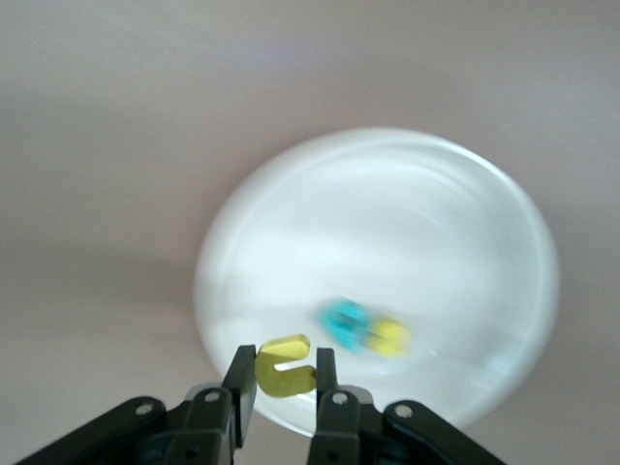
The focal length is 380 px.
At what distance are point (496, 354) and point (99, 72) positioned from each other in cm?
28.1

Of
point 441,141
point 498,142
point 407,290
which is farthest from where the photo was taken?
point 407,290

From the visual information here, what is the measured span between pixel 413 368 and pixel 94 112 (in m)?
0.246

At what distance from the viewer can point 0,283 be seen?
231mm

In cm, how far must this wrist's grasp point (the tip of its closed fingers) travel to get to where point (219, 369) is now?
10.8

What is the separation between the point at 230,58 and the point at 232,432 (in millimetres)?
174

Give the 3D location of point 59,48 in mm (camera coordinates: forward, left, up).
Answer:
(192, 131, 96)

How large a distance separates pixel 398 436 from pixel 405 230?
0.135 metres

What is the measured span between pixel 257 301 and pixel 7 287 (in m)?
0.157

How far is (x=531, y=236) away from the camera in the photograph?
20.4 cm

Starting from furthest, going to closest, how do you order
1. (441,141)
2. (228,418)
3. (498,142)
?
(498,142) → (441,141) → (228,418)

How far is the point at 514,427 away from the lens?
27.1cm

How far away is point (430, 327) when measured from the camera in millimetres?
240

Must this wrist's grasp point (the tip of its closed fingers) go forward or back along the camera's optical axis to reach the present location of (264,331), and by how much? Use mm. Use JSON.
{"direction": "forward", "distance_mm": 73}

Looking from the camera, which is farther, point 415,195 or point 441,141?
point 415,195

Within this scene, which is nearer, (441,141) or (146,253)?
(441,141)

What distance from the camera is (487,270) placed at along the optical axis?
0.225 m

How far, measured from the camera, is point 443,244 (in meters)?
0.223

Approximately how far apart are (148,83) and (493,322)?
0.243m

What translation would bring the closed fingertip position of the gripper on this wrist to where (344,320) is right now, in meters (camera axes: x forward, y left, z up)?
(0.071, -0.031, 0.006)

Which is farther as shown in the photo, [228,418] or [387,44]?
[387,44]

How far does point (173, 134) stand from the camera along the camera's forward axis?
20.6 centimetres

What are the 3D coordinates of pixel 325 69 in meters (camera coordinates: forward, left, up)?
(0.197, -0.007, 0.087)

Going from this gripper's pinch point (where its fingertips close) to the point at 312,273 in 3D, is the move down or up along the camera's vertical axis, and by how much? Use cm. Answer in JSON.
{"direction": "up", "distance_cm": 3.6}

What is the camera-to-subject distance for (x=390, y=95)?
0.202m

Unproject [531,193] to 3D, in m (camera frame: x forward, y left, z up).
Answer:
(0.220, -0.129, 0.024)

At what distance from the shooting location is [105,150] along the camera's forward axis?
0.683ft
